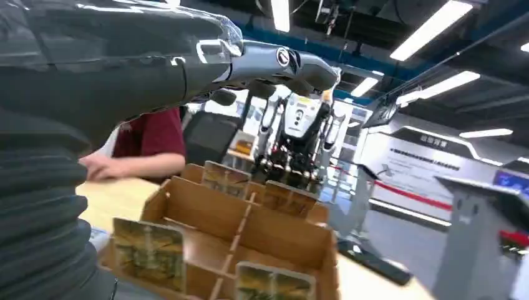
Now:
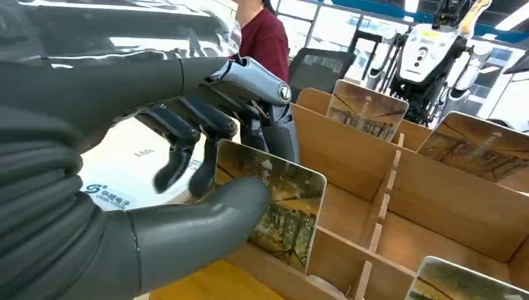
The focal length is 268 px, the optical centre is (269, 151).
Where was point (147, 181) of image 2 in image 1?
hidden
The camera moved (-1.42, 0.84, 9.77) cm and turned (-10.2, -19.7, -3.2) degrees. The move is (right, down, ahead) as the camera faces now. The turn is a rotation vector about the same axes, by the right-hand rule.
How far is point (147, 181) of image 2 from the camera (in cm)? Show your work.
Same point in image 1: hidden, so can't triangulate
Depth ≈ 22.0 cm
